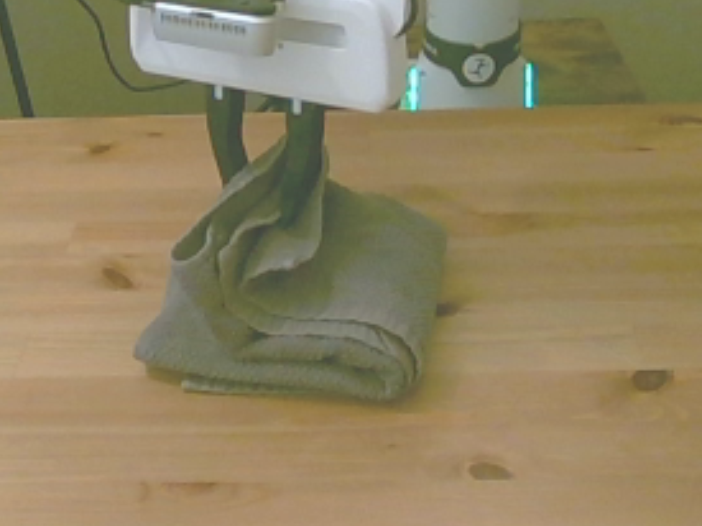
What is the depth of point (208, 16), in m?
0.670
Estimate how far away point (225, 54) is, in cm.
67.0
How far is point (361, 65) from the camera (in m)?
0.626
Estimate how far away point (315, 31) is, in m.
0.636
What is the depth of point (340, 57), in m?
0.631
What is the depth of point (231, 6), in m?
0.658
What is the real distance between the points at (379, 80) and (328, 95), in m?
0.039
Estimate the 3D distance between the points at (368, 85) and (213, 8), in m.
0.121
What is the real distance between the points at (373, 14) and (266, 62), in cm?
8.5
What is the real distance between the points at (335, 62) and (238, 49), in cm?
7.2
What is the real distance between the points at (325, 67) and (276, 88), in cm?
4.1
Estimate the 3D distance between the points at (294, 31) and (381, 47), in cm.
6.1
